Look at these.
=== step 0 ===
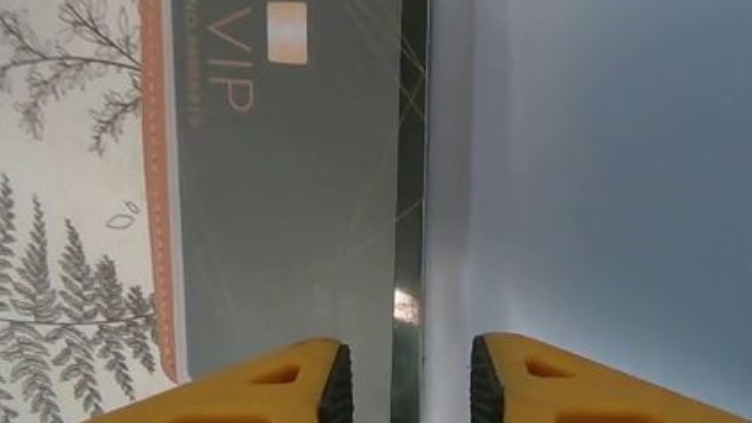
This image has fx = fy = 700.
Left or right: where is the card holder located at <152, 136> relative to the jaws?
Easy: left.
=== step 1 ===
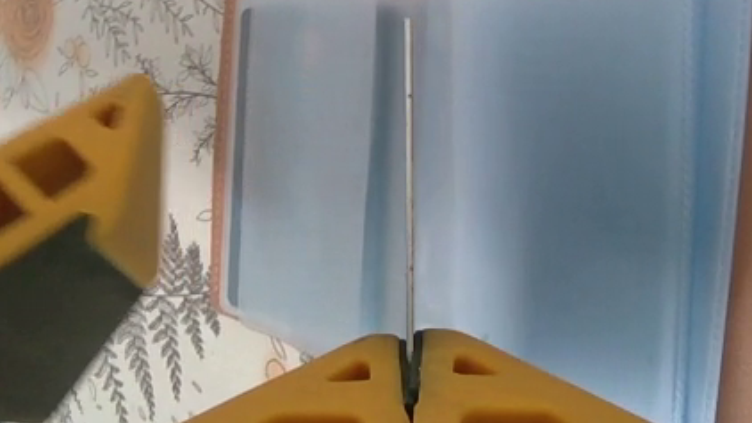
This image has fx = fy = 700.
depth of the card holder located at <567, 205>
Somewhere near 5.6 in.
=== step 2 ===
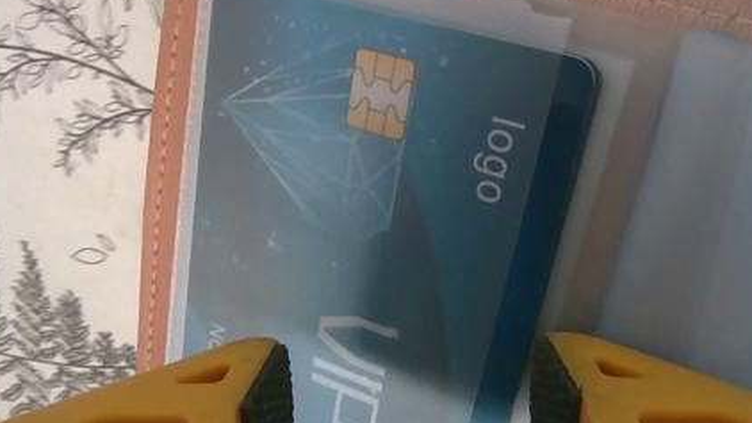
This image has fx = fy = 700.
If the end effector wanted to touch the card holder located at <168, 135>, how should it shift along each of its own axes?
It's 1.7 in to the left, 0.6 in up and 1.5 in forward.
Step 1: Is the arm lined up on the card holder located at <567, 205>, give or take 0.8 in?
Nope
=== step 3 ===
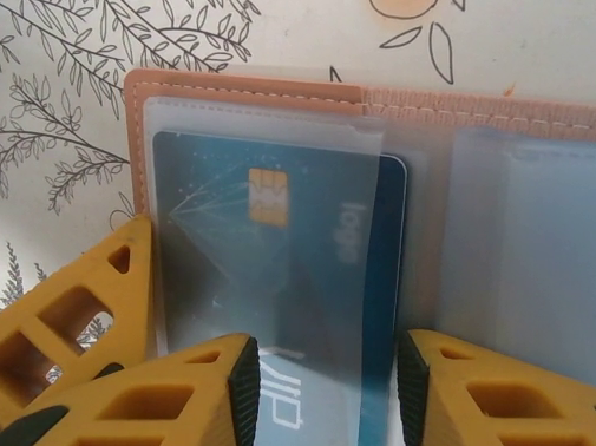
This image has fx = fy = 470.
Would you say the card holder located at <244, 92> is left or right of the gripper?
For the card holder located at <244, 92>, it's left.
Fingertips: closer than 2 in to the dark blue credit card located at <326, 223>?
Yep
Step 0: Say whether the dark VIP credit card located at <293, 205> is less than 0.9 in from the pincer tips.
Nope
